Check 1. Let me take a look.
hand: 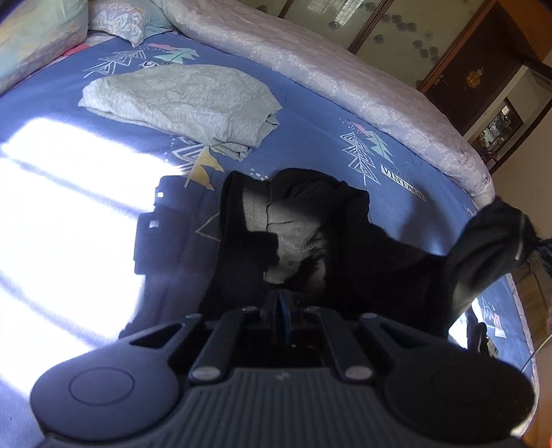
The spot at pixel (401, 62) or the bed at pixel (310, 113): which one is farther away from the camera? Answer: Probably the spot at pixel (401, 62).
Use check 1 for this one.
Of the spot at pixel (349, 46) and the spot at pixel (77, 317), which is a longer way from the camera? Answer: That would be the spot at pixel (349, 46).
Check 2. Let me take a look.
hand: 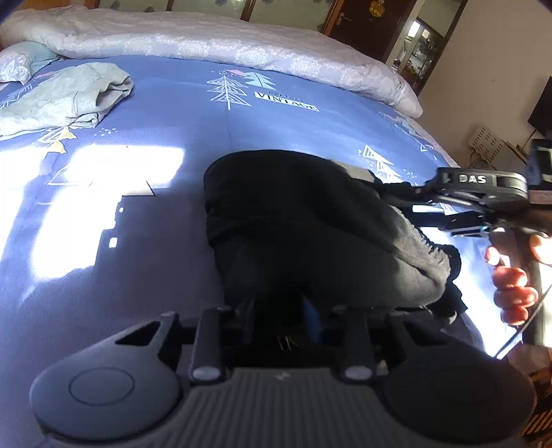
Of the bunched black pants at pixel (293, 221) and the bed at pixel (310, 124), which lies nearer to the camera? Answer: The bunched black pants, by the look of it.
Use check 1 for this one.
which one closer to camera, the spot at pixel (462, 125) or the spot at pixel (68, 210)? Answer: The spot at pixel (68, 210) is nearer.
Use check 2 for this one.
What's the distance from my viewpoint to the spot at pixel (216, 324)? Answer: Depth: 8.5 cm.
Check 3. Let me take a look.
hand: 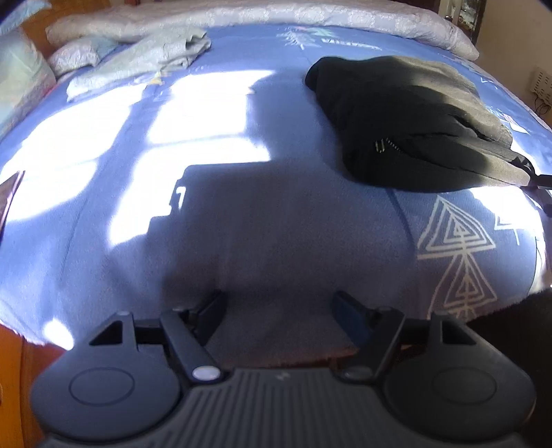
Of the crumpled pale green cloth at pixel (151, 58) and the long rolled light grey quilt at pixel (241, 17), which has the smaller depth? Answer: Closer: the crumpled pale green cloth
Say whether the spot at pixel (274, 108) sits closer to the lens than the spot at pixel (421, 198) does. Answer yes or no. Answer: No.
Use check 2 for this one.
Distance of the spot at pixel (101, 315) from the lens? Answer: I'd say 15.1 cm.
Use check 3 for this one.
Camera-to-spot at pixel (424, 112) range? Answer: Close to 16.7 cm.
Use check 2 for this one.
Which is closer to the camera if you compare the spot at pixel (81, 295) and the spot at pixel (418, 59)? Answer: The spot at pixel (81, 295).
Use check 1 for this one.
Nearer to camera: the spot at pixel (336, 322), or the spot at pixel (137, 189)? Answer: The spot at pixel (336, 322), by the look of it.
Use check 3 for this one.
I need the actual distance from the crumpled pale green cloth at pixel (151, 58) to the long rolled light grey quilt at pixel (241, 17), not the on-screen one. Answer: Best guess: 50.9 cm.
